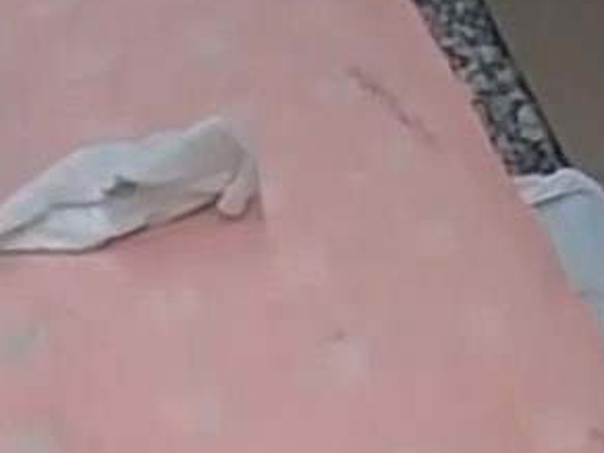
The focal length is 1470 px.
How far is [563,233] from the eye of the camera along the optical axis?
472mm

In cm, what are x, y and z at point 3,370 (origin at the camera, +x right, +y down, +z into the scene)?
(-8.7, 4.3, 45.0)

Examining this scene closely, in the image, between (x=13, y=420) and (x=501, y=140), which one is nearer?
(x=13, y=420)

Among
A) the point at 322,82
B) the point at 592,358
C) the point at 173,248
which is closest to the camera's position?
the point at 592,358

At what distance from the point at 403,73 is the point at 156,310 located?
0.456 ft

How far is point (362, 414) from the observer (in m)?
0.422

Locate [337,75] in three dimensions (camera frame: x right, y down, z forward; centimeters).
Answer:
(1.3, -5.5, 54.1)

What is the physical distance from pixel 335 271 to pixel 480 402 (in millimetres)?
68

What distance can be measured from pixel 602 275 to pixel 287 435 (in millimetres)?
114

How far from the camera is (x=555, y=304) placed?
17.68 inches

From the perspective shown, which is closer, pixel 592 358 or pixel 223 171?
pixel 592 358

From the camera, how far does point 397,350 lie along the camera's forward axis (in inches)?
17.31

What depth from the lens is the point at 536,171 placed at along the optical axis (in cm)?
49.2

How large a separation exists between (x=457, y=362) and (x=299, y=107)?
136 mm

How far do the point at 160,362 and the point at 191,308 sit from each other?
0.022 meters

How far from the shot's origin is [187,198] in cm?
48.4

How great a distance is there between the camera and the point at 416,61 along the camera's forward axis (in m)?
0.542

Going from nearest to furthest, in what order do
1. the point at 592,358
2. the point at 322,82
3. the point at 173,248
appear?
the point at 592,358, the point at 173,248, the point at 322,82

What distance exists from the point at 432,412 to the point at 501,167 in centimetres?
10.9

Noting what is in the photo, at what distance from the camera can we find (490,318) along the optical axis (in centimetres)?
44.8

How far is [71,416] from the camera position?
0.436 meters

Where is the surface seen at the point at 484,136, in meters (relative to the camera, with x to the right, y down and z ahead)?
(0.064, -0.032, 0.510)

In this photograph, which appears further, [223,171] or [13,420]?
[223,171]
